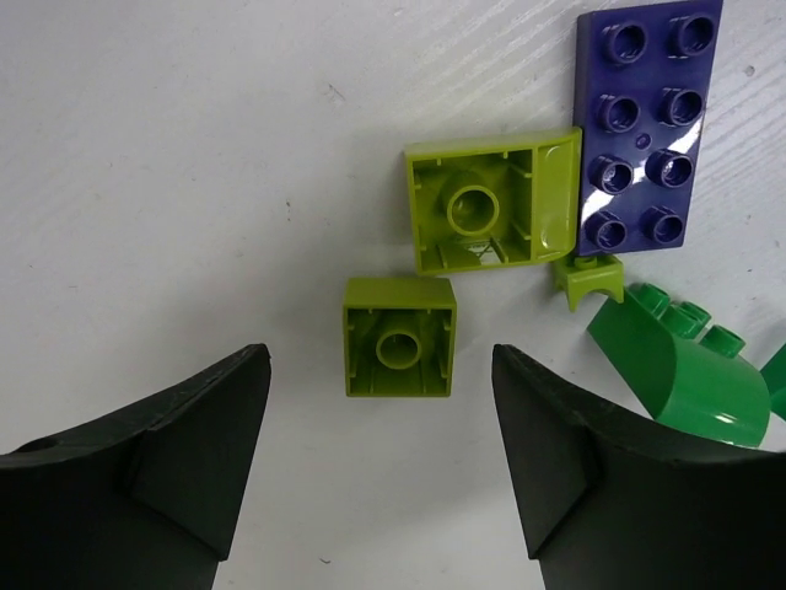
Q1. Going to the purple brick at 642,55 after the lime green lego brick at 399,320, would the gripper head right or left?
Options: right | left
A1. right

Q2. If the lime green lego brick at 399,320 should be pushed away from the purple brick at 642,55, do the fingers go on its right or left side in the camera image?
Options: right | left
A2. right

